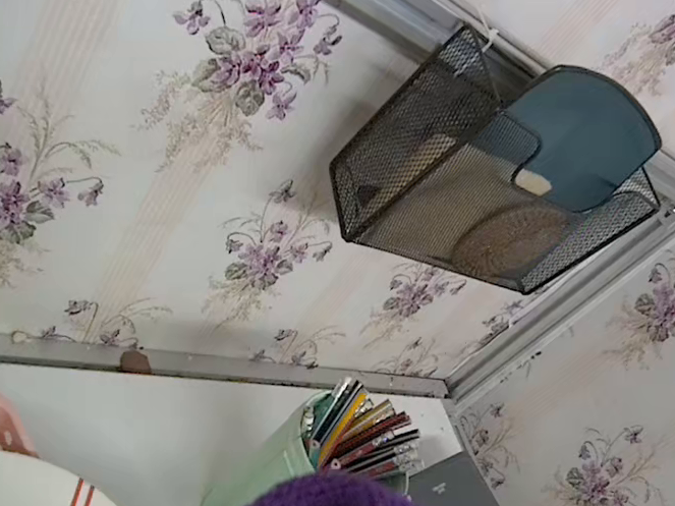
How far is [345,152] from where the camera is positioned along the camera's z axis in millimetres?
545

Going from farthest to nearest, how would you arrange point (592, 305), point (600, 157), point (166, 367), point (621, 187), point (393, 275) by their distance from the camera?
point (592, 305) → point (393, 275) → point (166, 367) → point (621, 187) → point (600, 157)

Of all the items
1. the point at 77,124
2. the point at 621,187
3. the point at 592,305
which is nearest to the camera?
the point at 77,124

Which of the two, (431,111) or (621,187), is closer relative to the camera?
(431,111)

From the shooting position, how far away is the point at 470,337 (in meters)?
0.939

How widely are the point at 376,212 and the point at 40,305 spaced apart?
30.0 centimetres

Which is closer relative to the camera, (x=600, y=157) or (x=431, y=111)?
(x=431, y=111)

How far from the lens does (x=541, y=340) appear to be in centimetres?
93.9

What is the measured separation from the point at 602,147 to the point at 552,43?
0.094 meters

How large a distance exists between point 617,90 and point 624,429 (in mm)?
472

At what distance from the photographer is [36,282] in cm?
56.6

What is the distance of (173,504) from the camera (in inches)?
22.36

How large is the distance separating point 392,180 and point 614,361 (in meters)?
0.521

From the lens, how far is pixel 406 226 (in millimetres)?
532

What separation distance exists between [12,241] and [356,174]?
264 mm

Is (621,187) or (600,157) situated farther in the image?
(621,187)

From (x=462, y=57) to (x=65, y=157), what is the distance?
0.931 ft

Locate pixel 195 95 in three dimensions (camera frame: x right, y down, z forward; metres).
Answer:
(-0.100, -0.100, 0.512)

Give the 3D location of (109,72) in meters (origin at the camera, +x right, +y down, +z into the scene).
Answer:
(-0.148, -0.106, 0.473)

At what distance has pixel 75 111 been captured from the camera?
482 mm

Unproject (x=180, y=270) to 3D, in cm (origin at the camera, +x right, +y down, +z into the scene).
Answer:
(-14.1, 1.8, 62.8)

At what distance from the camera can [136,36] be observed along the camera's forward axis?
464 mm

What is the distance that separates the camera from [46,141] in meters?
0.489
